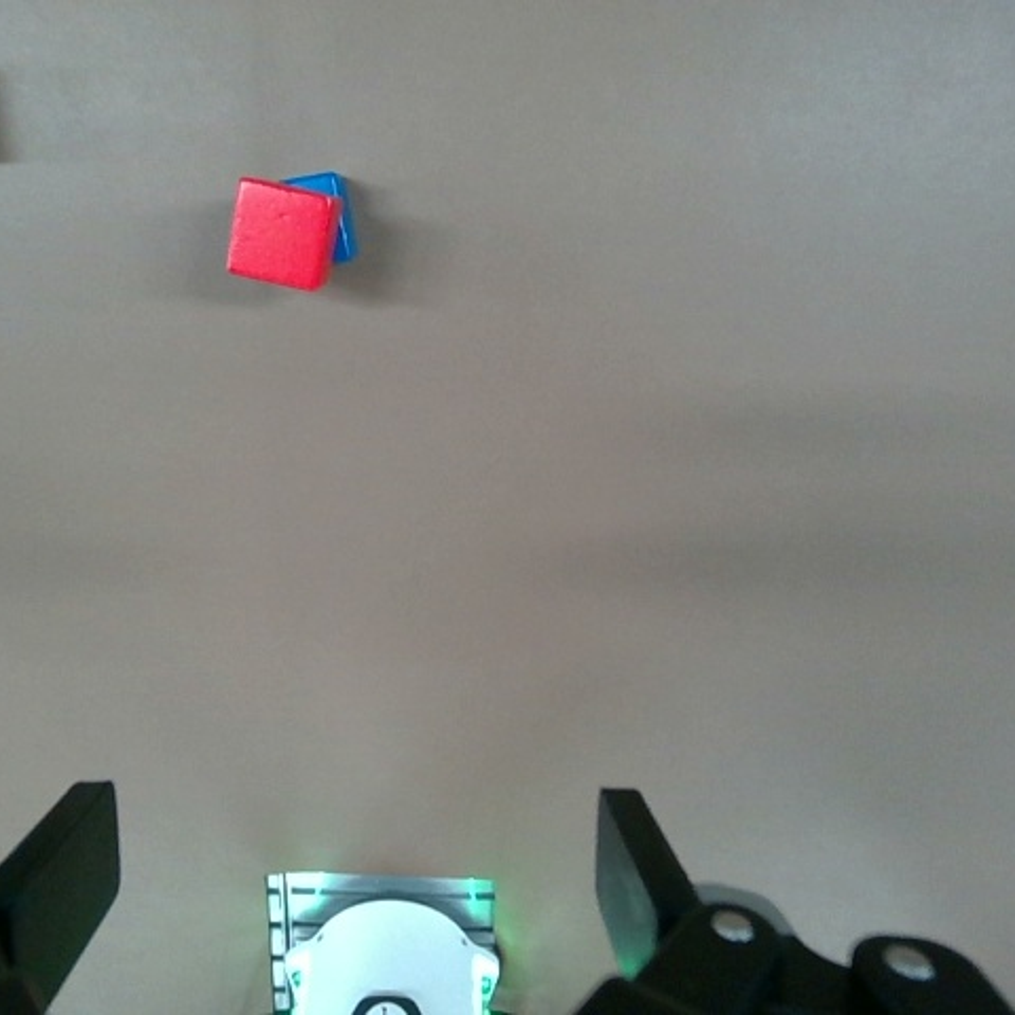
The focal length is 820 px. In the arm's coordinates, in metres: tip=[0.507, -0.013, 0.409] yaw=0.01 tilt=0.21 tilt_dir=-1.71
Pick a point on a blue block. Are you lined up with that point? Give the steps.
Blue block: at (322, 180)
Going straight down, the gripper lands at: (414, 408)
Offset right in the picture: about -0.050 m
Offset up in the picture: about 0.142 m
Picture right, in the arm's axes = (cos(yaw), sin(yaw)) = (cos(0.01), sin(0.01)) = (1.000, 0.010)
Picture up, in the arm's axes = (-sin(yaw), cos(yaw)) = (-0.010, 1.000)
Move = offset right * picture right + offset up * picture up = -0.050 * (1.000, 0.010) + 0.142 * (-0.010, 1.000) = (-0.051, 0.141) m
New position = tip + move = (0.507, -0.013) + (-0.051, 0.141) = (0.456, 0.128) m
Distance to move = sqrt((-0.051)^2 + 0.141^2) = 0.150 m
Lined up (within 0.02 m)? 0.150 >= 0.02, so no
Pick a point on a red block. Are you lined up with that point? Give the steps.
Red block: at (284, 227)
Going straight down, the gripper lands at: (414, 408)
Offset right in the picture: about -0.064 m
Offset up in the picture: about 0.116 m
Picture right, in the arm's axes = (cos(yaw), sin(yaw)) = (cos(0.01), sin(0.01)) = (1.000, 0.010)
Picture up, in the arm's axes = (-sin(yaw), cos(yaw)) = (-0.010, 1.000)
Move = offset right * picture right + offset up * picture up = -0.064 * (1.000, 0.010) + 0.116 * (-0.010, 1.000) = (-0.065, 0.115) m
New position = tip + move = (0.507, -0.013) + (-0.065, 0.115) = (0.442, 0.102) m
Distance to move = sqrt((-0.065)^2 + 0.115^2) = 0.132 m
Lined up (within 0.02 m)? 0.132 >= 0.02, so no
